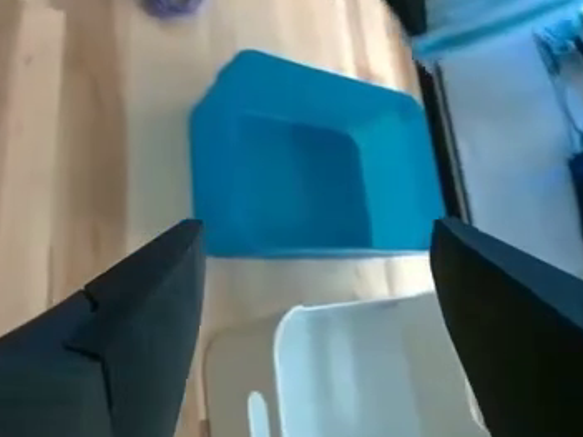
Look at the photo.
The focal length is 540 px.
**Question:** How far to go forward till I'm level with the blue bin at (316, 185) (centimetres)? Round it. Spell it out.
**Answer:** Twenty-nine centimetres.

